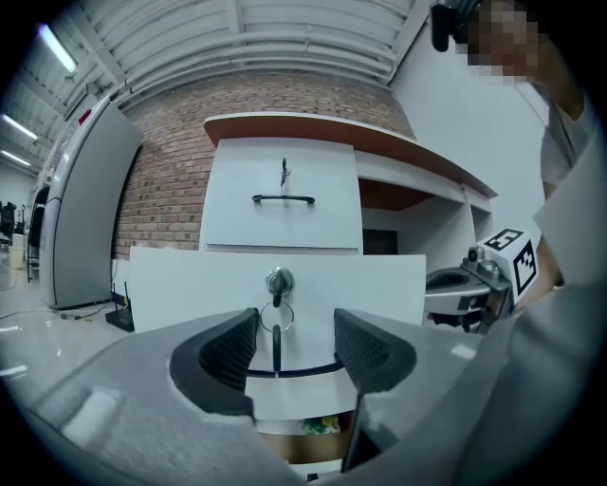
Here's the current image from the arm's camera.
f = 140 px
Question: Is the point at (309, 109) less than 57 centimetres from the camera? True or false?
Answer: False

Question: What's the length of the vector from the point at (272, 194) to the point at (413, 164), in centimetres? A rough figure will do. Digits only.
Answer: 43

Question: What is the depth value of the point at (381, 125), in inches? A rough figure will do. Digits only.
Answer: 40

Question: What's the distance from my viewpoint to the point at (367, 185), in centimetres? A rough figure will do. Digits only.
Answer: 45

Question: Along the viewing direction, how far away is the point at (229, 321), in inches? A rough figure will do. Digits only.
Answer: 3

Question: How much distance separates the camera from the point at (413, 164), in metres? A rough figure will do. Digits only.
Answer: 0.34

